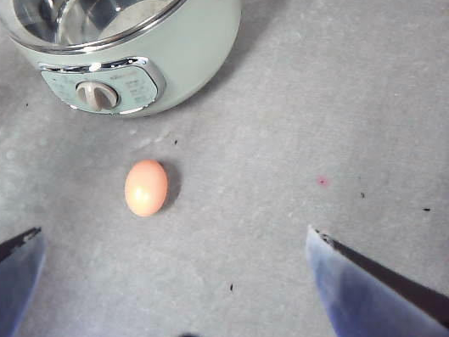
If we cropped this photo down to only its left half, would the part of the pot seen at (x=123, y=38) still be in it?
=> yes
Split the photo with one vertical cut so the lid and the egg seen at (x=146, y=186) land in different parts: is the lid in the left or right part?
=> left
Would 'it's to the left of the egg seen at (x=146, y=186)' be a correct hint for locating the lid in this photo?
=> yes
